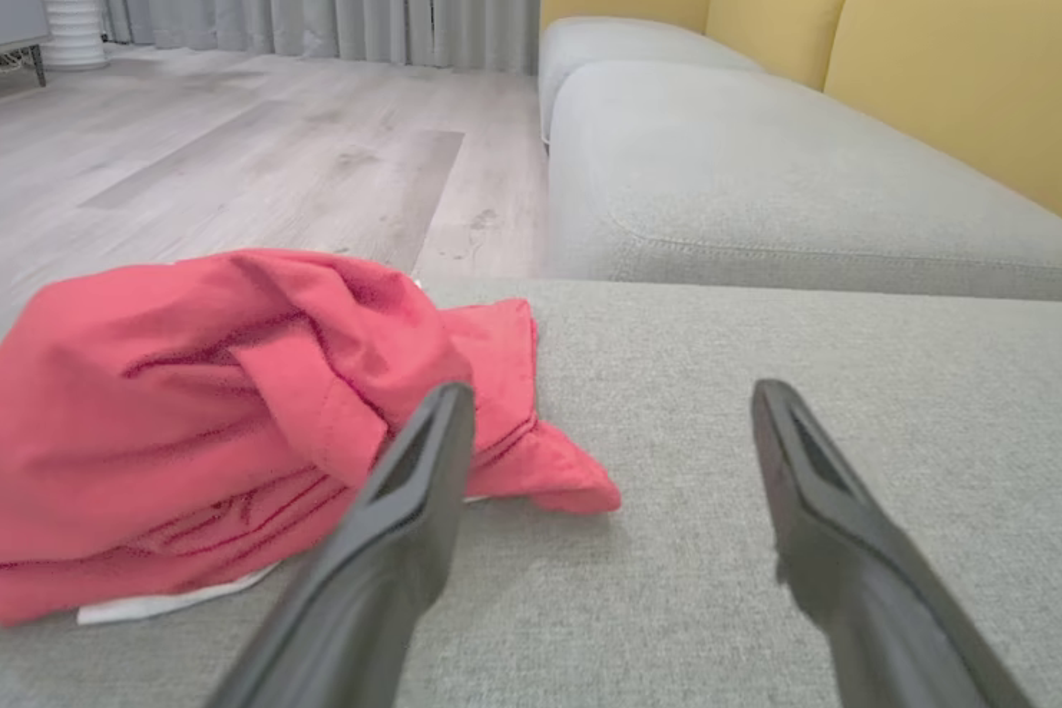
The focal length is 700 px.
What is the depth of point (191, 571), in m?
0.19
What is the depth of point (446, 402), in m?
0.10
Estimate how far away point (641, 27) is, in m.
2.24
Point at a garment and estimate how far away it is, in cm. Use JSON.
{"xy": [221, 419], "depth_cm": 18.2}
